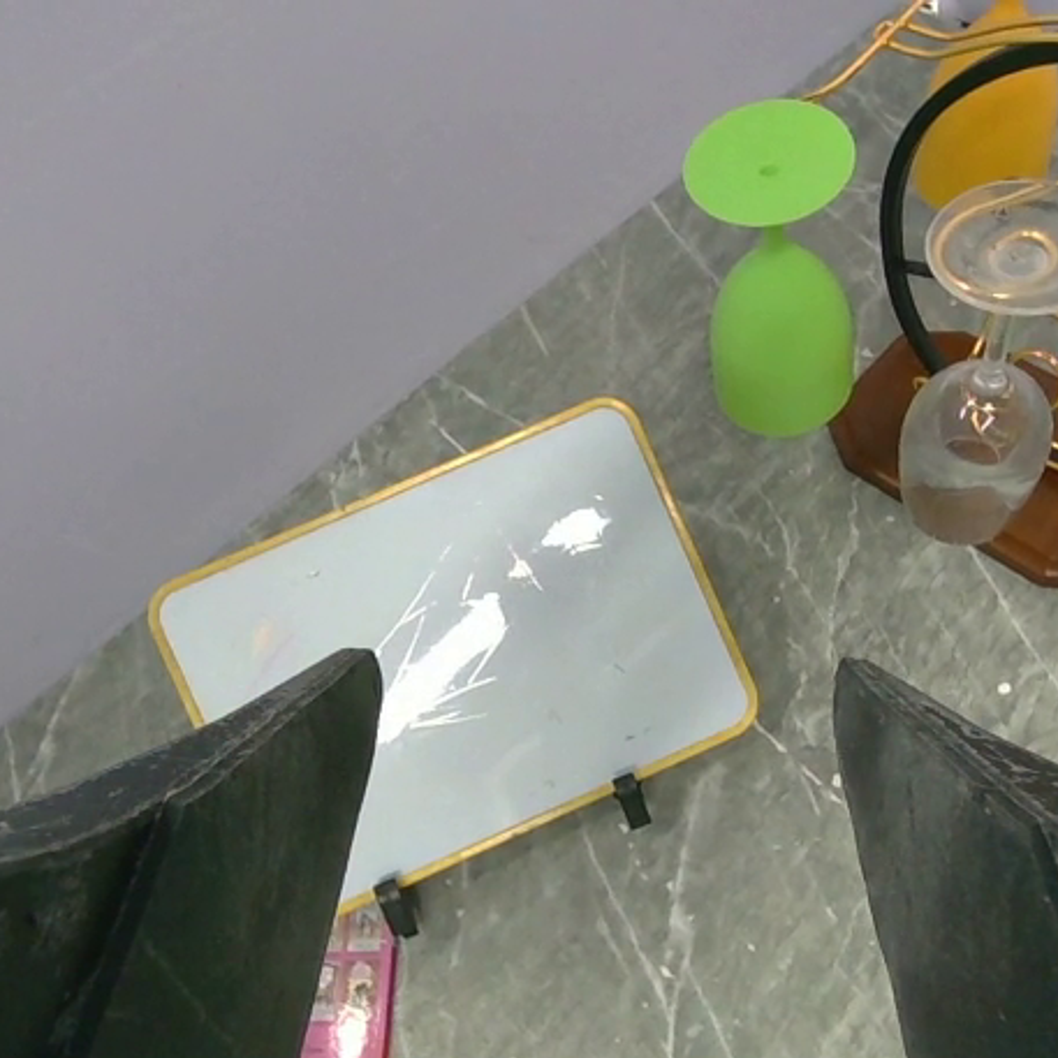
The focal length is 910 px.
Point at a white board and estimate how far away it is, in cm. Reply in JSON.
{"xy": [526, 589], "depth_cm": 51.9}
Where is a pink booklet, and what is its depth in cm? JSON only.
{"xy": [346, 1052], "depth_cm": 50.3}
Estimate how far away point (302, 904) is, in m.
0.113
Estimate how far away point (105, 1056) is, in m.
0.071
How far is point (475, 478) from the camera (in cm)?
51.7
